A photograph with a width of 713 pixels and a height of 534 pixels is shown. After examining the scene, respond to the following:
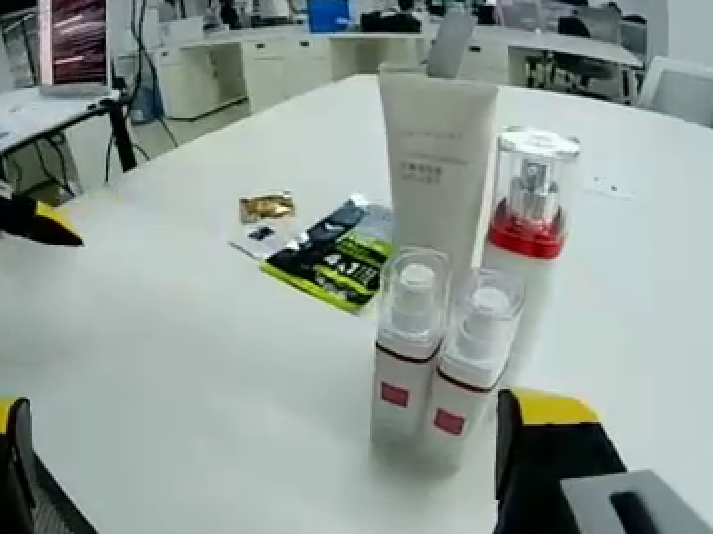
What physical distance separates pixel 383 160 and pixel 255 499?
0.49m

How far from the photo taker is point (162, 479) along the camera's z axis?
21.1 centimetres

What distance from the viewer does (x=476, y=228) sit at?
0.22m

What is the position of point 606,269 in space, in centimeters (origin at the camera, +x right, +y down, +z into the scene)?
(24.8, 1.1, 36.2)

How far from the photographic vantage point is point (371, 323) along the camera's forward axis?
32.8 cm

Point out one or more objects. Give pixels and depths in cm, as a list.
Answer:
- red-banded bottle (528, 224): 18.5 cm
- tube (439, 162): 20.2 cm
- small bottles (413, 351): 18.6 cm

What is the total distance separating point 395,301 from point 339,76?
280.7 centimetres

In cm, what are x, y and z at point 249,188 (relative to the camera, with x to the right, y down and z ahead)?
(-14.1, -10.4, 54.0)

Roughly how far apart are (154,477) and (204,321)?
0.15 meters

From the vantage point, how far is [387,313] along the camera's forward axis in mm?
189

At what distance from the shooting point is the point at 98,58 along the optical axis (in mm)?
535

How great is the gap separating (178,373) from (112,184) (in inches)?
17.75

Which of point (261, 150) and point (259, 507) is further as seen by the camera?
point (261, 150)

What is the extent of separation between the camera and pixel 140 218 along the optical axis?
487mm

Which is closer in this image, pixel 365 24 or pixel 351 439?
pixel 351 439

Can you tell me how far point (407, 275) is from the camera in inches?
6.93

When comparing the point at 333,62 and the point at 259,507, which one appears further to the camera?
the point at 333,62

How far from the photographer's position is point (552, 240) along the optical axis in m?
0.18
